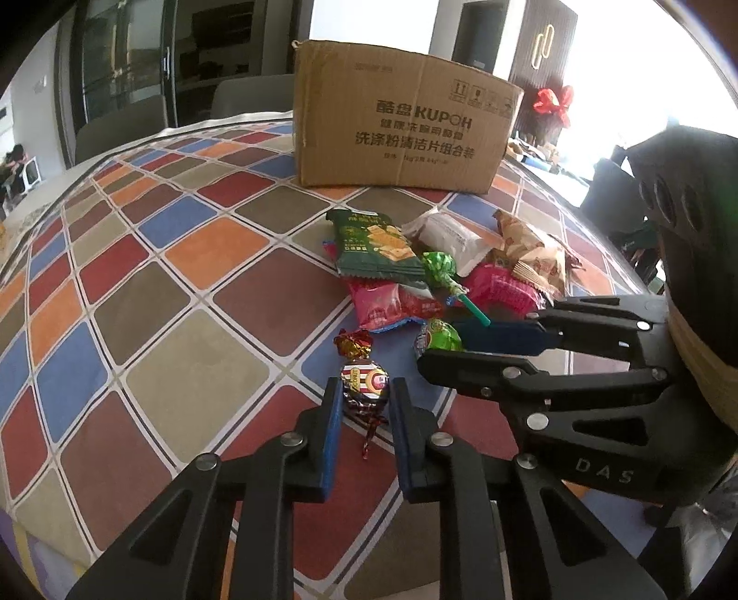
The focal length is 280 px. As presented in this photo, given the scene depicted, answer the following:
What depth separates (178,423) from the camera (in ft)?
0.350

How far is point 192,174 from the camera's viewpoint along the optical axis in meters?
0.276

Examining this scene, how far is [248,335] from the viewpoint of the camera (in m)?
0.145

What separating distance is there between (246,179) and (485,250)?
25.3 cm

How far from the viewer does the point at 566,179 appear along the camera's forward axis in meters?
2.084

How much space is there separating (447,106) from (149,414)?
1.070 feet

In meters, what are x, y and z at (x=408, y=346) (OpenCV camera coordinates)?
(0.024, 0.018, 0.154)

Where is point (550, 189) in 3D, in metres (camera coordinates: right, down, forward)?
(0.349, -0.235, 0.416)

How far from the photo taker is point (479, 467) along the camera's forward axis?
0.205ft

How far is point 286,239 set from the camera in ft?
0.664

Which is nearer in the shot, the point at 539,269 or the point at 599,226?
the point at 539,269

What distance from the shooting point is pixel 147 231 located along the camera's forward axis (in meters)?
0.196

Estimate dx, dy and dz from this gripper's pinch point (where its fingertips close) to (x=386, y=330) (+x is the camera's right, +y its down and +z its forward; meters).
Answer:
(0.011, -0.026, 0.018)

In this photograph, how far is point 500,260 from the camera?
7.06 inches

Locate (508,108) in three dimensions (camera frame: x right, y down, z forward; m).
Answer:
(0.151, -0.216, 0.212)

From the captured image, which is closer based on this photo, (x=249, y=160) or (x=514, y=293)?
(x=514, y=293)

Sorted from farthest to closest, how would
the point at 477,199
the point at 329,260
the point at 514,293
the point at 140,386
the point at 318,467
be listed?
1. the point at 477,199
2. the point at 329,260
3. the point at 514,293
4. the point at 140,386
5. the point at 318,467

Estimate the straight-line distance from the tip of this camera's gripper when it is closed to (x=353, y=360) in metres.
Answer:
0.014

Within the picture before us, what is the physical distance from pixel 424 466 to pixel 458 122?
0.289 meters

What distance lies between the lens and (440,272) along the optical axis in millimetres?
169

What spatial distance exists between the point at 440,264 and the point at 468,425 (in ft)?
0.317

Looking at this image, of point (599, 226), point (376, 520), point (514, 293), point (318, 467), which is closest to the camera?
point (318, 467)

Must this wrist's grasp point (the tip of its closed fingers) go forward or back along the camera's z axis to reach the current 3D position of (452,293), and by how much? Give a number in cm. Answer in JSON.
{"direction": "forward", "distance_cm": 2.7}

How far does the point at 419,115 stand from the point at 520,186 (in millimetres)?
262

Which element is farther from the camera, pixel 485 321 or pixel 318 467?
pixel 485 321

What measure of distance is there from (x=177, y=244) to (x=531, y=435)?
0.817 feet

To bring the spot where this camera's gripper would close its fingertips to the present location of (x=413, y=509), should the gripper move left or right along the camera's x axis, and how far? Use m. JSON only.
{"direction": "right", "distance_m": 0.020}
